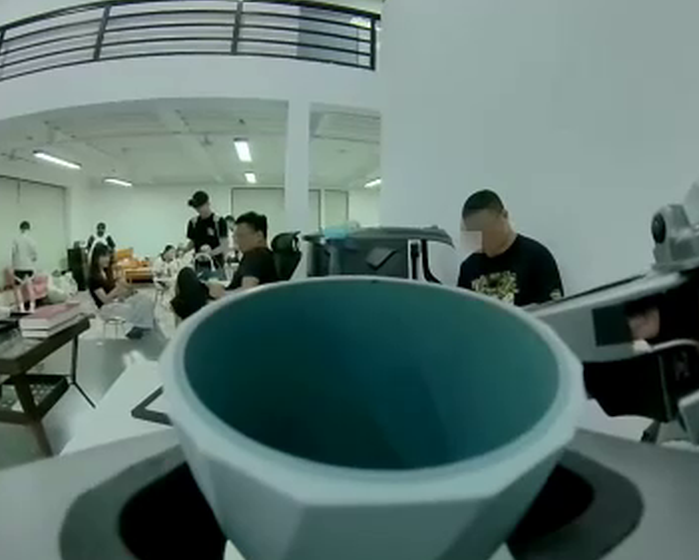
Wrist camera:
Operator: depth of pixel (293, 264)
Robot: around 1.99 m
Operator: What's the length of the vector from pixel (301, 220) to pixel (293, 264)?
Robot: around 1.07 m
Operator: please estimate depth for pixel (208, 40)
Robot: around 2.49 m
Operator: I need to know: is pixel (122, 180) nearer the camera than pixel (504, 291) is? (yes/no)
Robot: no
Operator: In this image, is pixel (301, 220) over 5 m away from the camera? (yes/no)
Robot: no
